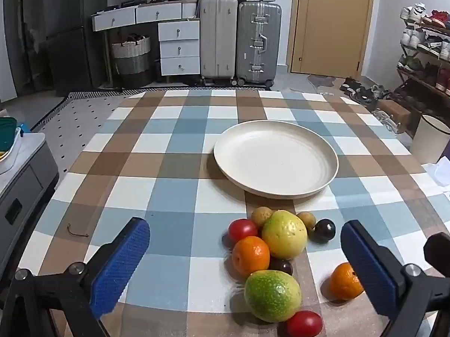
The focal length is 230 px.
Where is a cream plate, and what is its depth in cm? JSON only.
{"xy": [270, 158], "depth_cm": 38.2}
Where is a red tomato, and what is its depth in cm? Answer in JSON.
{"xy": [306, 324], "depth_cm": 15.1}
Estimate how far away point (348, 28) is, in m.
2.115
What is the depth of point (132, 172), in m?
0.334
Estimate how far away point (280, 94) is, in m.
0.641
